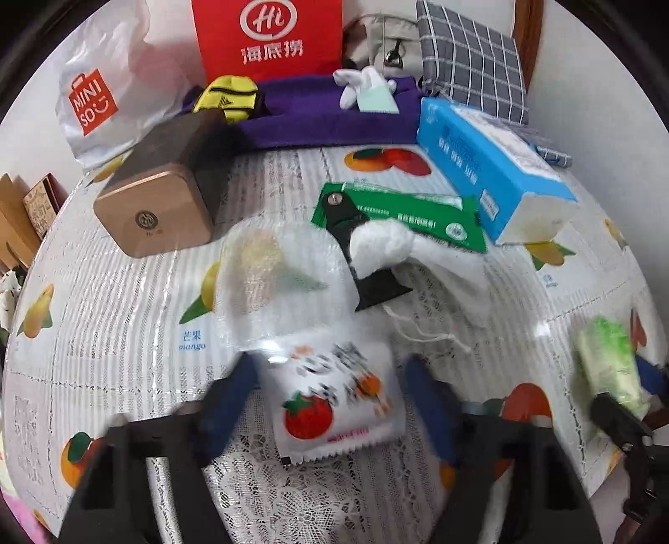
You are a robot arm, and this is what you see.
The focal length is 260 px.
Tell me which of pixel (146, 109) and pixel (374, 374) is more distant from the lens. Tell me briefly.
Pixel (146, 109) is further.

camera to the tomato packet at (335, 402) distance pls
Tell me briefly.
It's roughly 10.3cm from the lens.

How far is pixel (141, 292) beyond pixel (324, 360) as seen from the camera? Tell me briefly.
3.2cm more distance.

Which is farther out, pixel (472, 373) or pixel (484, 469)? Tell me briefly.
Pixel (472, 373), by depth.

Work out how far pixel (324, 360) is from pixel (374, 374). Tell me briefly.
The distance is about 2.4cm.

